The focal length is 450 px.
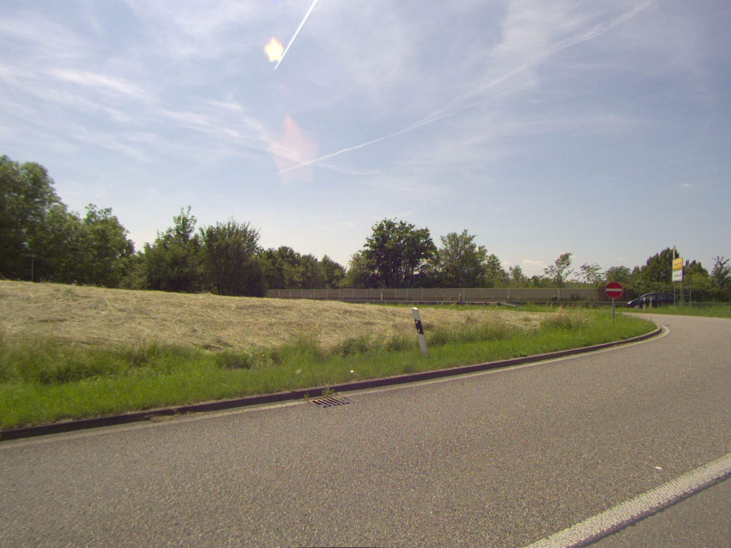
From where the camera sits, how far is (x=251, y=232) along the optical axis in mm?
41809

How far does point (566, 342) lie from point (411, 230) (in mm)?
48612

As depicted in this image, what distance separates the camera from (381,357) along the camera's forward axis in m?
7.95

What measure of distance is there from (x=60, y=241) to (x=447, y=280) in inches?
1694

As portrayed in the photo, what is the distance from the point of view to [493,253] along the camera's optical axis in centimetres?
6231

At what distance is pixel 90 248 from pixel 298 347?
33.6m

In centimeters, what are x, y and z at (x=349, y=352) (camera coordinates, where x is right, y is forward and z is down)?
(-34, 962, 162)

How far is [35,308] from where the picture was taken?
31.4ft

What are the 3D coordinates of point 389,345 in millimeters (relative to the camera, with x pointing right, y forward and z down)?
(518, 9796, 1497)

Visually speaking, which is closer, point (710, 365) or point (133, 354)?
point (133, 354)

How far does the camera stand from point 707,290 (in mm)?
43985

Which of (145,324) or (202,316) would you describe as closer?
(145,324)

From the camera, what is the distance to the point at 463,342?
9266mm

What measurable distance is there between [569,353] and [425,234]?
4993 cm

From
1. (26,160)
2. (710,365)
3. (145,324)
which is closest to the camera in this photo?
(710,365)

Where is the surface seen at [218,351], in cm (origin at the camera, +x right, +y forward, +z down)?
(-289, 868, 146)

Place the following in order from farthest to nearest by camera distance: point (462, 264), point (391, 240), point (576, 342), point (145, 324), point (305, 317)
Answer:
point (462, 264), point (391, 240), point (305, 317), point (576, 342), point (145, 324)

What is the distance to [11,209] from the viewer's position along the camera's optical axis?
30.5 m

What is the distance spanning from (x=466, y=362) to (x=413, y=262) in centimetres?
5087

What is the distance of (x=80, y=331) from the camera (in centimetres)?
840

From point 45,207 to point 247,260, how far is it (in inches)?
663

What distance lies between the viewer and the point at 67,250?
33.3m
